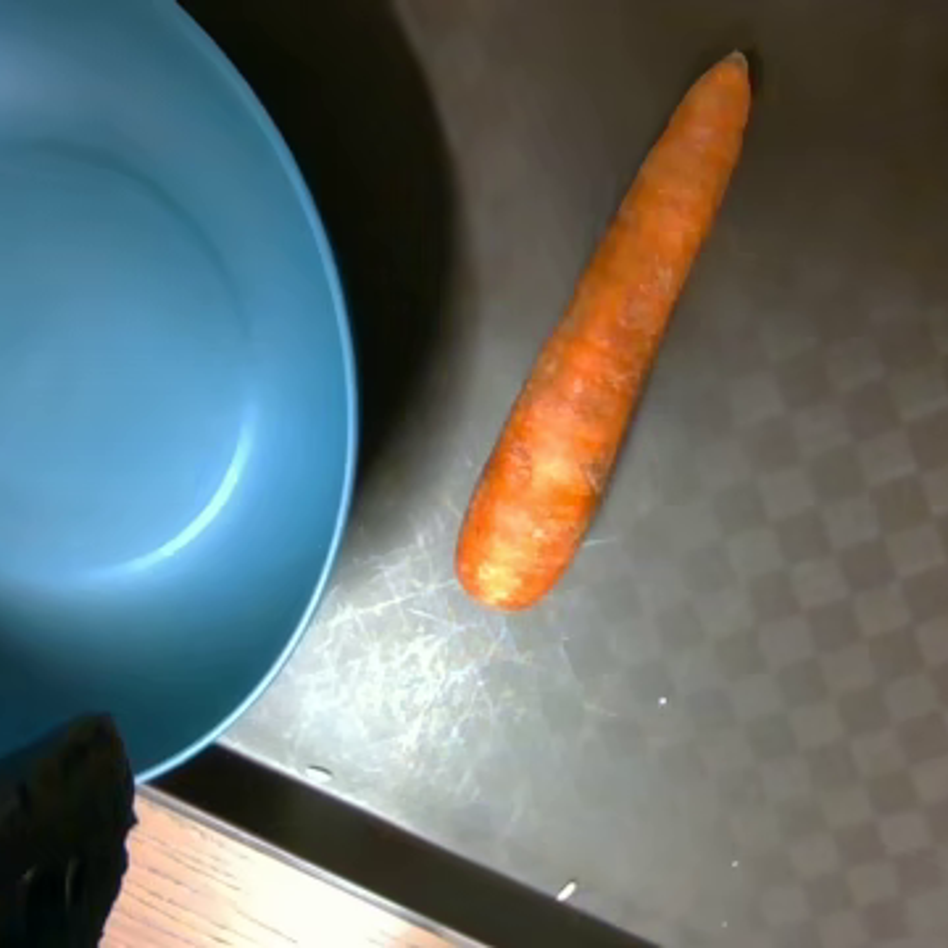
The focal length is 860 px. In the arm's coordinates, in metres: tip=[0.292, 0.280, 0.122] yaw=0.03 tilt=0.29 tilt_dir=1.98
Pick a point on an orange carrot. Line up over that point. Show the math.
Orange carrot: pixel (559, 446)
Spot straight below the gripper: (576, 547)
Offset right in the picture ~ -0.004 m
Offset up in the picture ~ 0.024 m
Picture right, in the arm's axes = (cos(yaw), sin(yaw)) = (cos(0.03), sin(0.03)) = (1.000, 0.030)
Picture up, in the arm's axes = (-sin(yaw), cos(yaw)) = (-0.030, 1.000)
Move = offset right * picture right + offset up * picture up = -0.004 * (1.000, 0.030) + 0.024 * (-0.030, 1.000) = (-0.005, 0.024) m
New position = tip + move = (0.292, 0.280) + (-0.005, 0.024) = (0.287, 0.304) m
Length of the move = sqrt((-0.005)**2 + 0.024**2) = 0.025 m
Lined up to begin with (within 0.02 m)? 0.025 >= 0.02, so no
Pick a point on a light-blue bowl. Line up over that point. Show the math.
Light-blue bowl: pixel (25, 383)
Spot straight below the gripper: (576, 547)
Offset right in the picture ~ -0.152 m
Offset up in the picture ~ 0.036 m
Picture right, in the arm's axes = (cos(yaw), sin(yaw)) = (cos(0.03), sin(0.03)) = (1.000, 0.030)
Picture up, in the arm's axes = (-sin(yaw), cos(yaw)) = (-0.030, 1.000)
Move = offset right * picture right + offset up * picture up = -0.152 * (1.000, 0.030) + 0.036 * (-0.030, 1.000) = (-0.153, 0.031) m
New position = tip + move = (0.292, 0.280) + (-0.153, 0.031) = (0.139, 0.311) m
Length of the move = sqrt((-0.153)**2 + 0.031**2) = 0.156 m
Lined up to begin with (within 0.02 m)? 0.156 >= 0.02, so no
